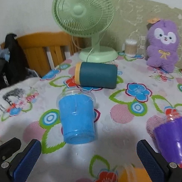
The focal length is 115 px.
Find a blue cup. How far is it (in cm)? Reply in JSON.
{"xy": [76, 117], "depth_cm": 17.8}
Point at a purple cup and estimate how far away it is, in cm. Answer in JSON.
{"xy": [172, 137], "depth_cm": 13.6}
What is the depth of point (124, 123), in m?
0.227
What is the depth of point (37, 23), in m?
0.549
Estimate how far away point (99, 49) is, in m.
0.444
